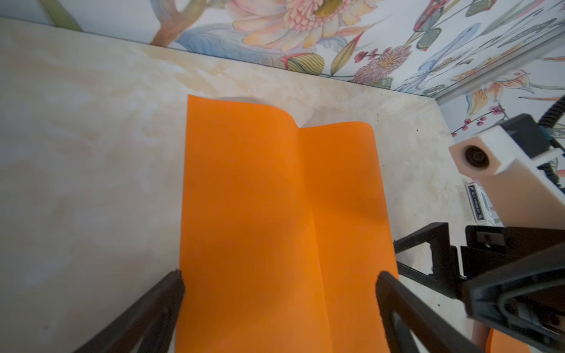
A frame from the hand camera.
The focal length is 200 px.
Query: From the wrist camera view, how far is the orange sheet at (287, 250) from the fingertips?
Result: The gap between the jaw tips and the orange sheet at (287, 250) is about 34 mm.
